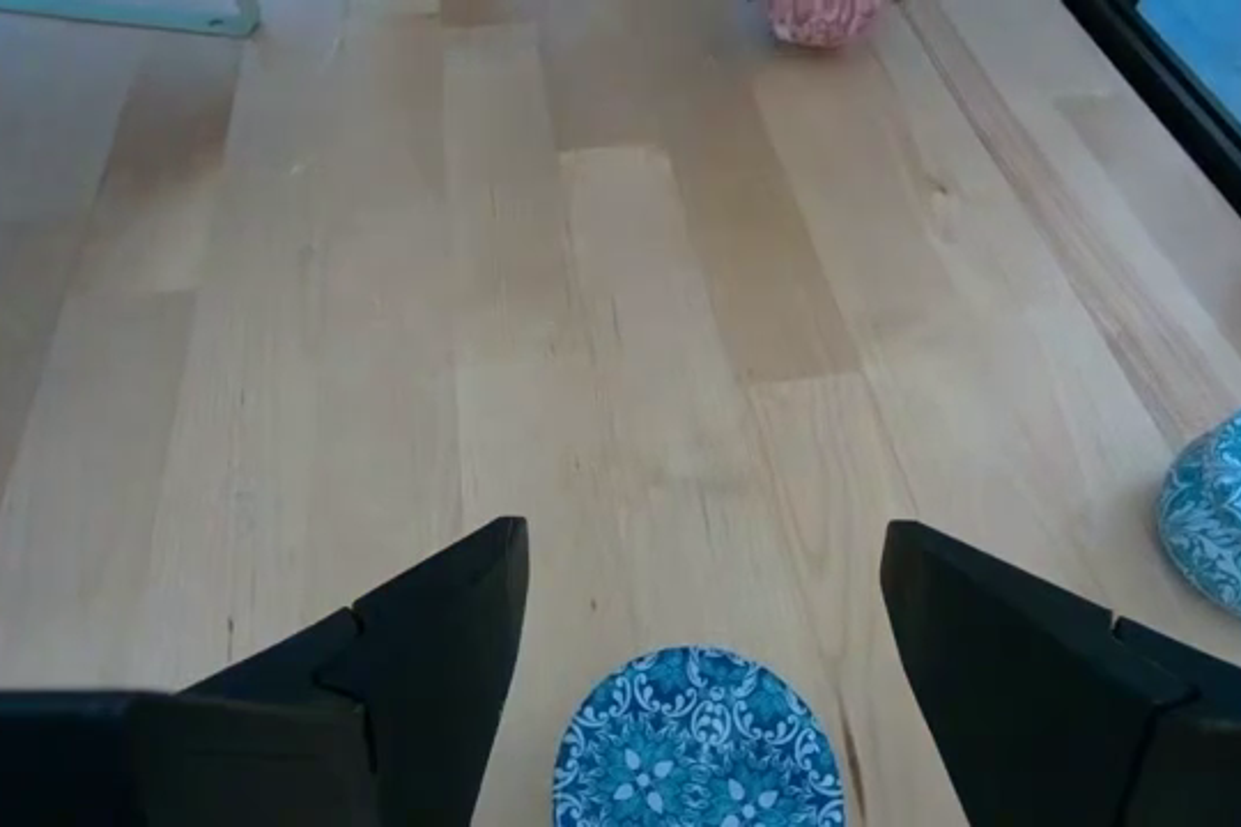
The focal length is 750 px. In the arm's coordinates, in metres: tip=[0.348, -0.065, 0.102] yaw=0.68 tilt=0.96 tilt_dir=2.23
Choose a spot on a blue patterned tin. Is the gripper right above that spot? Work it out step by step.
Blue patterned tin: at (699, 740)
Spot straight below the gripper: (670, 687)
Error right in the image ≈ 0.006 m
Error up in the image ≈ -0.011 m
Image right, in the arm's axes = (cos(yaw), sin(yaw)) = (cos(0.68), sin(0.68)) = (0.778, 0.629)
Image up, in the arm's axes = (-sin(yaw), cos(yaw)) = (-0.629, 0.778)
Move = error right * image right + error up * image up = 0.006 * (0.778, 0.629) + (-0.011) * (-0.629, 0.778) = (0.012, -0.005) m
Target = tip + move = (0.348, -0.065) + (0.012, -0.005) = (0.360, -0.070) m
Length of the move = sqrt(0.012^2 + (-0.005)^2) = 0.013 m
Lined up (within 0.02 m)? 0.013 < 0.02, so yes
